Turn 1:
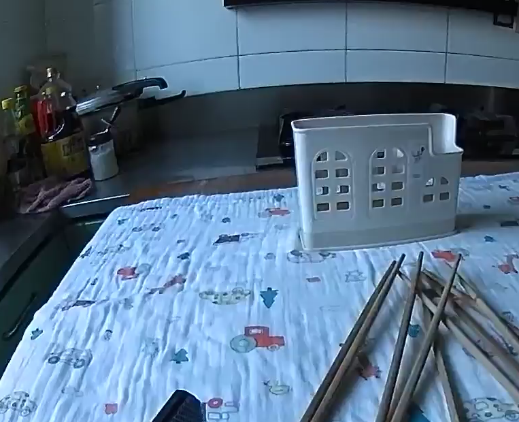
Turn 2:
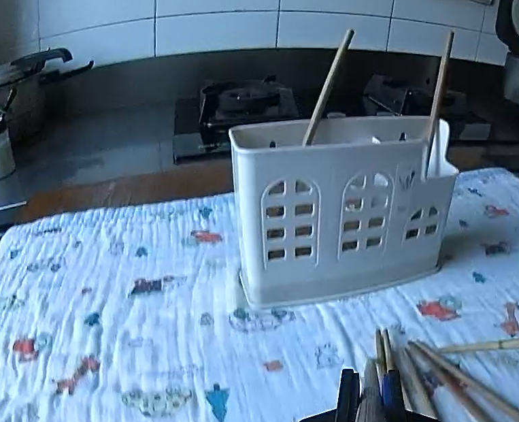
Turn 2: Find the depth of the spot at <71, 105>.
104 centimeters
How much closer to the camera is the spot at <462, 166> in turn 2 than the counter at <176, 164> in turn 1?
34 centimeters
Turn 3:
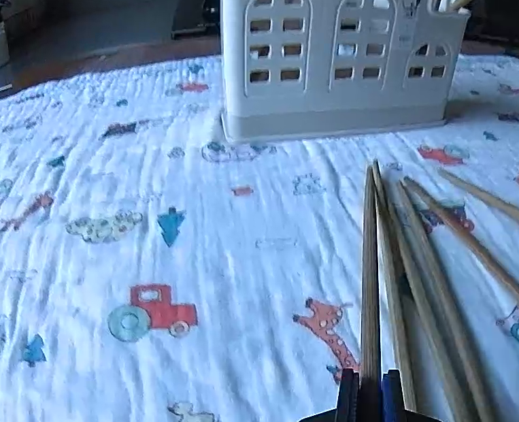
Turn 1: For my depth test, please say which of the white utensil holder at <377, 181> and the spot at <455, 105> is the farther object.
the spot at <455, 105>
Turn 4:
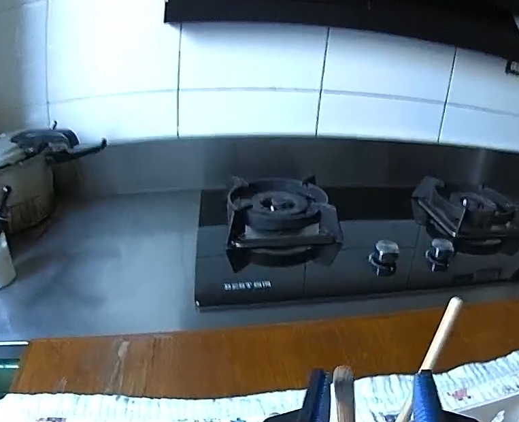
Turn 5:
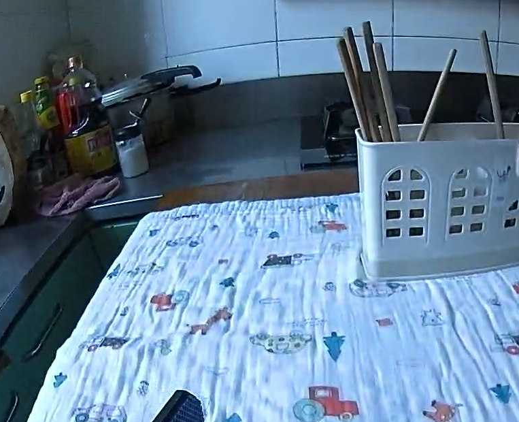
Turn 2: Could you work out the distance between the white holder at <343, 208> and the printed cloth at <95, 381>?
24 centimeters
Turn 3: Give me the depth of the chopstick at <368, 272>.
20 centimeters
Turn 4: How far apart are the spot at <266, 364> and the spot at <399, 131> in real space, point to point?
76 centimeters
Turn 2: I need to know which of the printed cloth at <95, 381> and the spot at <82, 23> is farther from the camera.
the spot at <82, 23>
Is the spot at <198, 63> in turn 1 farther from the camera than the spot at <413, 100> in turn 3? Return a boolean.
true
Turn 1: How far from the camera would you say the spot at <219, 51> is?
125 centimeters
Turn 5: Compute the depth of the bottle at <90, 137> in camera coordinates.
91 centimeters
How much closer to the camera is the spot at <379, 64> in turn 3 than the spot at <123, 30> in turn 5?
87 centimeters
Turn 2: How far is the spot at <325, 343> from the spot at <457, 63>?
119 centimeters
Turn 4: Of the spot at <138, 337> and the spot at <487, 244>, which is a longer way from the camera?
the spot at <487, 244>
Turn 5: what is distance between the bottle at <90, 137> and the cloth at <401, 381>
86 centimeters
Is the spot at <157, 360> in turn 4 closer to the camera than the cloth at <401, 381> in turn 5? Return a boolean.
false
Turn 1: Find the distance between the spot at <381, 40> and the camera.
121 centimeters
